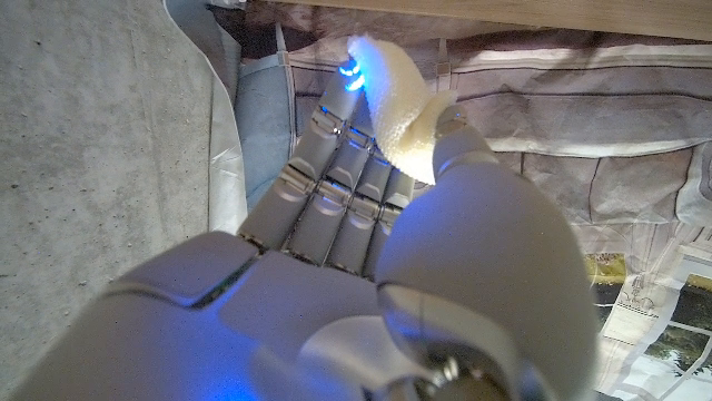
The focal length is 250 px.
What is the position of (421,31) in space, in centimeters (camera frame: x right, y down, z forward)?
(12.1, -32.6, 49.3)

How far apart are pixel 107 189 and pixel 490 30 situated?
2.386 feet

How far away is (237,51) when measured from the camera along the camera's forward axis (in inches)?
22.25

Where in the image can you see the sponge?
(402, 111)

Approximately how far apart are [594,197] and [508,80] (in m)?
0.33

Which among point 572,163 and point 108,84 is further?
point 572,163

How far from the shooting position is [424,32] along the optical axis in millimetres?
493

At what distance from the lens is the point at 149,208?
47.9cm

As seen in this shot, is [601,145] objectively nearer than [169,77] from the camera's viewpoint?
No

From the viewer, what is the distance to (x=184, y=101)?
20.23 inches

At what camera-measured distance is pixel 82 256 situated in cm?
38.5

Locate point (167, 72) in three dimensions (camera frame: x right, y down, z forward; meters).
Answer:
(-0.366, -0.238, 0.469)

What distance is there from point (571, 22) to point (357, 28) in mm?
388

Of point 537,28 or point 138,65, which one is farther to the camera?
point 537,28

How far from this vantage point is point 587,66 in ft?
1.61

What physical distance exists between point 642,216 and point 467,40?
21.67 inches

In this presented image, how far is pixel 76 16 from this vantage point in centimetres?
33.3

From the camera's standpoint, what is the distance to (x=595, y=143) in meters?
0.54
